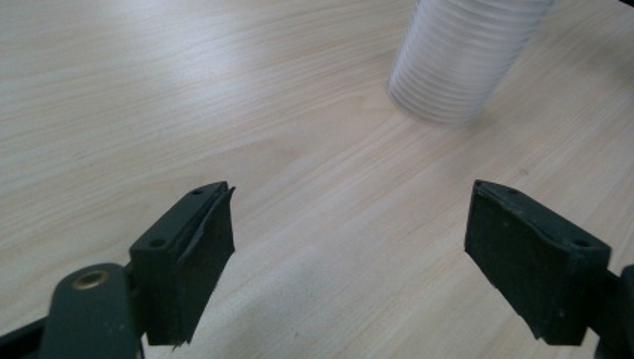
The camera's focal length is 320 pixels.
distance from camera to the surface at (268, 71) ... 232 mm
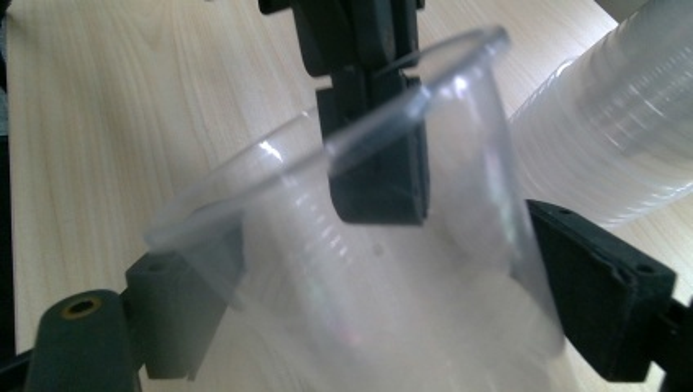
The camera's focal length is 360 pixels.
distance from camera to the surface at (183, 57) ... 223 mm
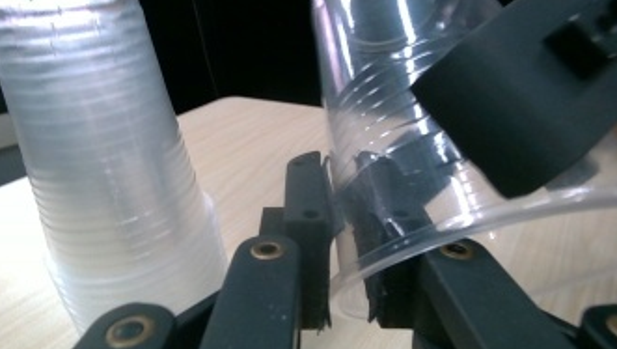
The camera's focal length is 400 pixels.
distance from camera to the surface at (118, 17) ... 128 mm
